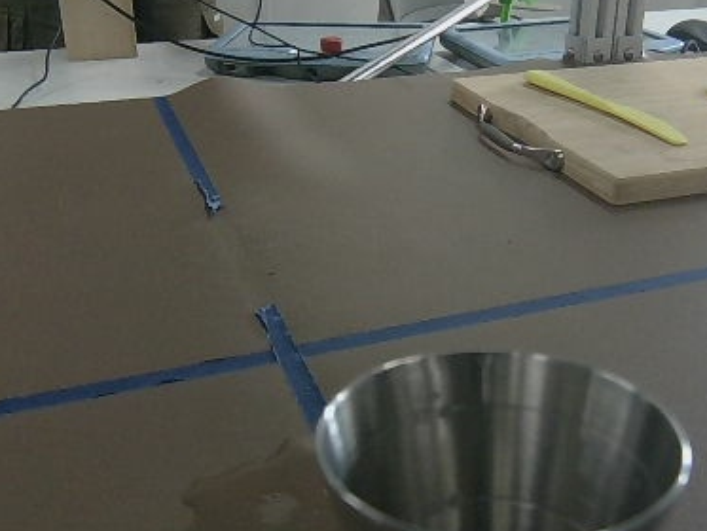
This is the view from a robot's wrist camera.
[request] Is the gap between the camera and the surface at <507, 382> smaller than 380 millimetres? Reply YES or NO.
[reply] YES
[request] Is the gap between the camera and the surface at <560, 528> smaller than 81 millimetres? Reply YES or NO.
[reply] NO
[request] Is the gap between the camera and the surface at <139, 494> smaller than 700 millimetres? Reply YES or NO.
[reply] YES
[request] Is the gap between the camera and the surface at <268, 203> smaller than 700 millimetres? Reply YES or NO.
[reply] YES
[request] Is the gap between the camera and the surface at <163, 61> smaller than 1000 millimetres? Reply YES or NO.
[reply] NO
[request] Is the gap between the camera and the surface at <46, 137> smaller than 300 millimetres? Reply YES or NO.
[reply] NO
